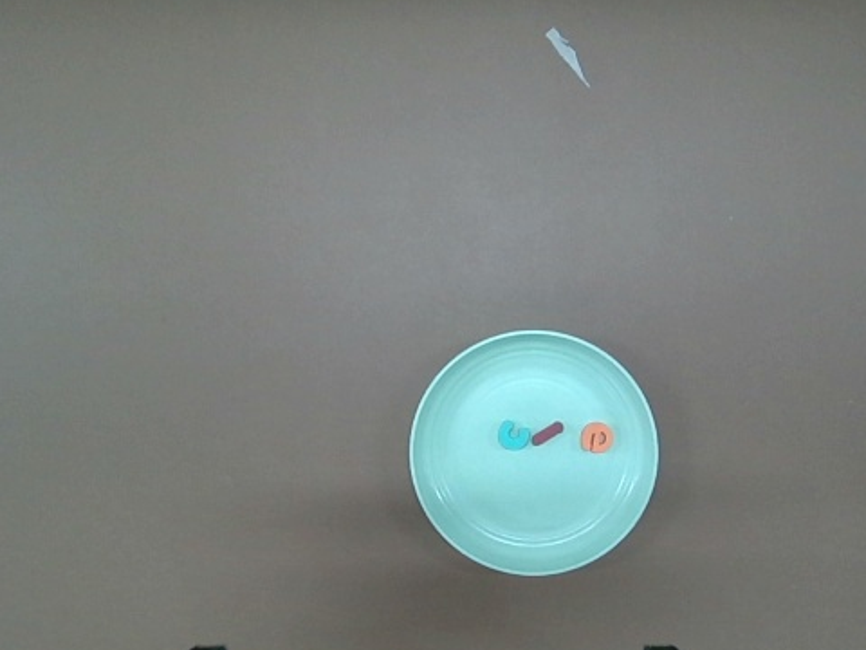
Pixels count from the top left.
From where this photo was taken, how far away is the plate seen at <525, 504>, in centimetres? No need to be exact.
58 cm

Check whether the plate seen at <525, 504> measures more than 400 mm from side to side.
No

